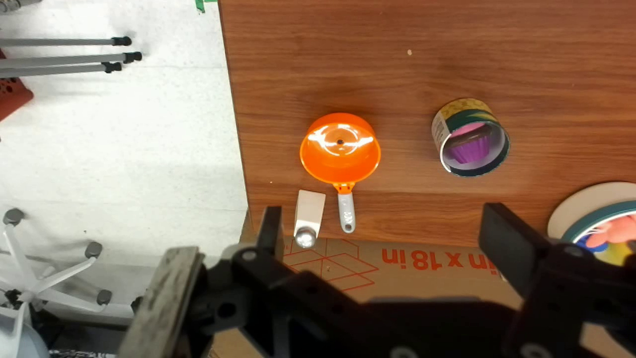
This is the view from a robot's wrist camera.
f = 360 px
Query: Tell me how far into the scene the point at column 455, row 243 sits, measured from the camera. Answer in centimetres. Number only.
Result: 51
Query: how far away is the purple-cupped cupcake at column 469, row 143 from the camera in this shot
Answer in centimetres. Number only.
Result: 37
Query: checking depth order, the point at column 166, row 243 or the white shaker at column 309, row 211 nearer the camera?
Result: white shaker at column 309, row 211
